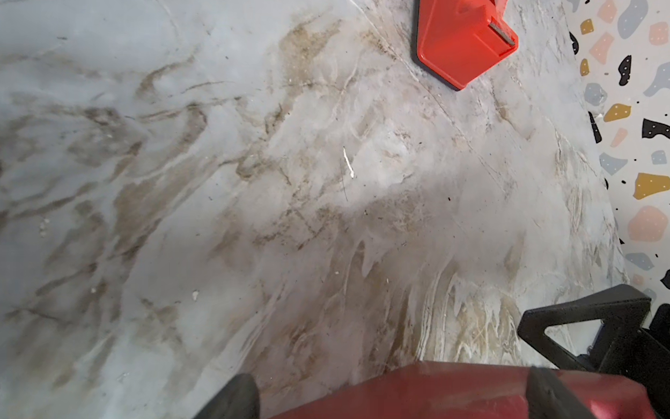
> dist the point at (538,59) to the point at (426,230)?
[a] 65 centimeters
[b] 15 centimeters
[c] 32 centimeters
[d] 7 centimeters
c
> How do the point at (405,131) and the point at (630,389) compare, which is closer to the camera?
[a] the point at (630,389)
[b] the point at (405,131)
a
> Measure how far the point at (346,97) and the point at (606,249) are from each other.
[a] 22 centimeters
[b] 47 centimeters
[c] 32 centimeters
b
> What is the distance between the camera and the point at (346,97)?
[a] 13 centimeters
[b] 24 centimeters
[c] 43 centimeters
b
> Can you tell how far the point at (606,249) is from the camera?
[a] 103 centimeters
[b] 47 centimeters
b
